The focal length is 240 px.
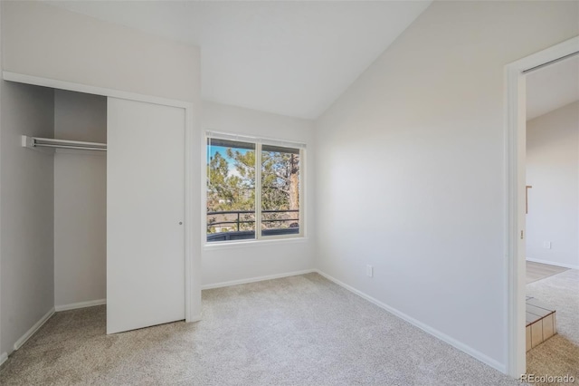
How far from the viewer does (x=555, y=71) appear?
2.94 metres

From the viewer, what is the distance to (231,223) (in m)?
3.42

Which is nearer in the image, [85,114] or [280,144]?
[85,114]

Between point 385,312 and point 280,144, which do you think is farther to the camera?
point 280,144

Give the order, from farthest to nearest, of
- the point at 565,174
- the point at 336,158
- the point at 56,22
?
the point at 565,174 > the point at 336,158 > the point at 56,22

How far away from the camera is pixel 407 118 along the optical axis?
2.40 metres

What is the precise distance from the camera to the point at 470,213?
6.21ft

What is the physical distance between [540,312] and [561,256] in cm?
312

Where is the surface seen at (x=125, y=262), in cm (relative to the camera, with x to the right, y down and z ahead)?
(-146, 61, 214)

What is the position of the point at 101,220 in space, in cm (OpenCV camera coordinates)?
(-208, 31, 268)

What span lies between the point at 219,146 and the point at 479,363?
341 cm

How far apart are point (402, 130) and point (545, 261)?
4.23 meters

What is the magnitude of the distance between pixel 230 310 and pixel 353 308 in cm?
132

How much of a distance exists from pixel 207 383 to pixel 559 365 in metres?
2.43

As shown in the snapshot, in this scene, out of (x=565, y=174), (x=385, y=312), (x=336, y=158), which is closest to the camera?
(x=385, y=312)

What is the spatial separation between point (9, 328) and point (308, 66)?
11.5ft

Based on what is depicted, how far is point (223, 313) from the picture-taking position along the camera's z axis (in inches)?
97.8

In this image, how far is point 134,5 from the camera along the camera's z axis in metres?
1.95

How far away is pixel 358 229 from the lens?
118 inches

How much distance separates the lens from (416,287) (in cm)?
231

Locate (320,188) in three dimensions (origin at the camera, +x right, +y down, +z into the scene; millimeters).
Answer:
(483, -77, 3744)

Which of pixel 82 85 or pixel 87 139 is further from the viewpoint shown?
pixel 87 139

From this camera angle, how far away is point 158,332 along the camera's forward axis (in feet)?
7.03
